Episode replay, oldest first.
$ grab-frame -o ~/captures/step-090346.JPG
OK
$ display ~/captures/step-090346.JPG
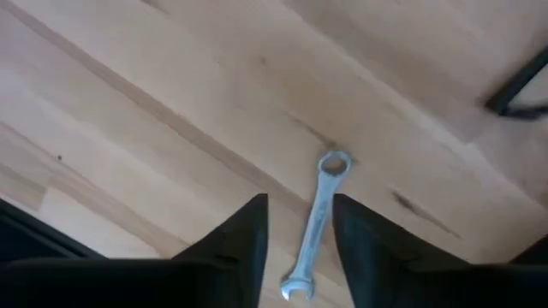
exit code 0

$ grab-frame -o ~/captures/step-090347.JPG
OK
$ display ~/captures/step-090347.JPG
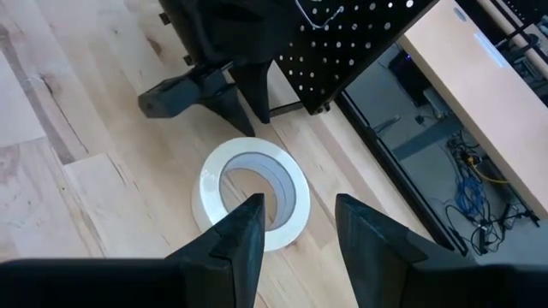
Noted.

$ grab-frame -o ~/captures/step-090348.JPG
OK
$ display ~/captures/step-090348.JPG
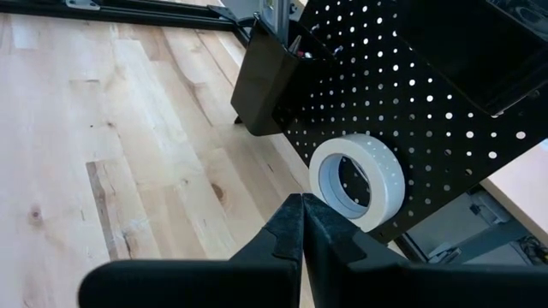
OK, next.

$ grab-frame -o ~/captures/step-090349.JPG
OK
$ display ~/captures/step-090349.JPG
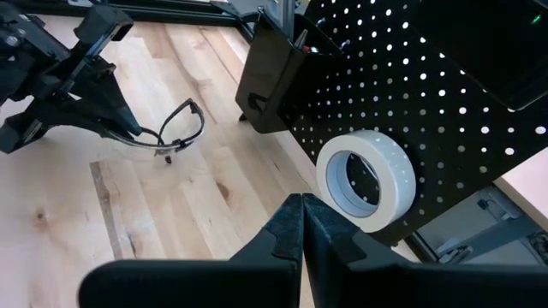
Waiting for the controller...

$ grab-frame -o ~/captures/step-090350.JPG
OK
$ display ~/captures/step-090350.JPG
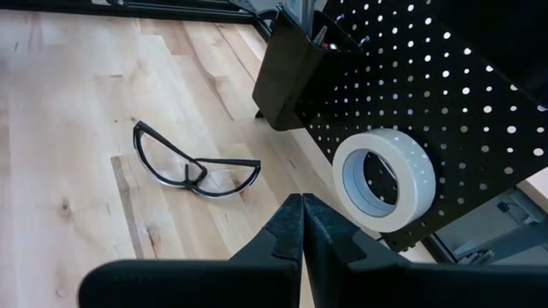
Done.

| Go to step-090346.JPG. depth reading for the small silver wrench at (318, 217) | 18.5 cm |
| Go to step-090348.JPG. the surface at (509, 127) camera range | 23.2 cm |
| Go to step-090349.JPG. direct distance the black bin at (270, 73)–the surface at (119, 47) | 31.2 cm |
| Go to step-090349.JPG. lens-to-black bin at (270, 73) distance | 33.2 cm |
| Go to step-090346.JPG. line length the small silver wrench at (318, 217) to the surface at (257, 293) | 11.2 cm |
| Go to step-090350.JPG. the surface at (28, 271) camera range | 23.8 cm |
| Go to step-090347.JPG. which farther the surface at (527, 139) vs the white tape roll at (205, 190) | the surface at (527, 139) |
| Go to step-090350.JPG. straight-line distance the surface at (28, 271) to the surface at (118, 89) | 25.8 cm |
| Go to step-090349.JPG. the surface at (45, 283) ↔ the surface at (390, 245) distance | 34.7 cm |
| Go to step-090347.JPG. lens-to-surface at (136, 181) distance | 25.2 cm |
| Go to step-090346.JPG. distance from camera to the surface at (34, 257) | 22.3 cm |
